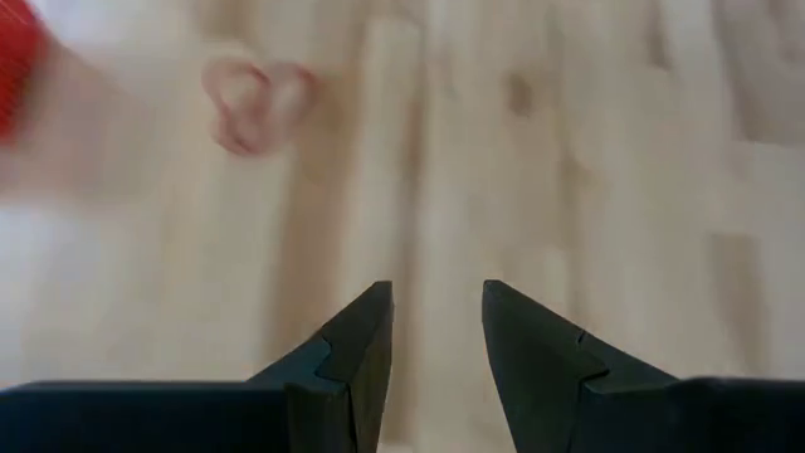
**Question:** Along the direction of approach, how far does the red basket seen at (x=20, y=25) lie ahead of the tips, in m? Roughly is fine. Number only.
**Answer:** 0.18

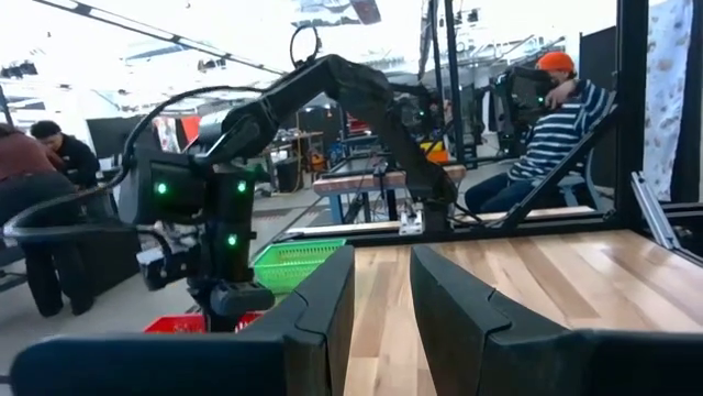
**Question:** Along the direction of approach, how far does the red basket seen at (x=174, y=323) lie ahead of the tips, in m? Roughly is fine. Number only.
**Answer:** 0.27

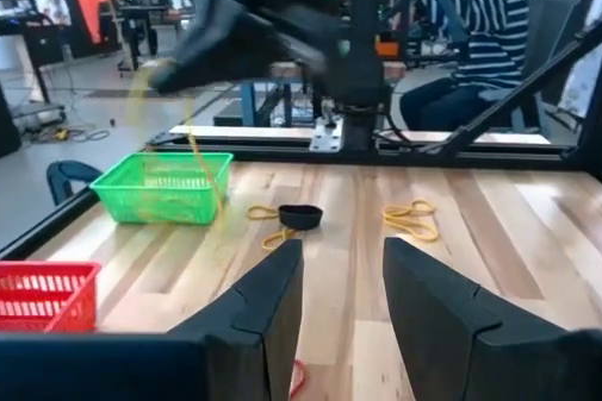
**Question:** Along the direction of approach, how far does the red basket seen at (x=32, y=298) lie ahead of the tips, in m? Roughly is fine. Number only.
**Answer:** 0.18

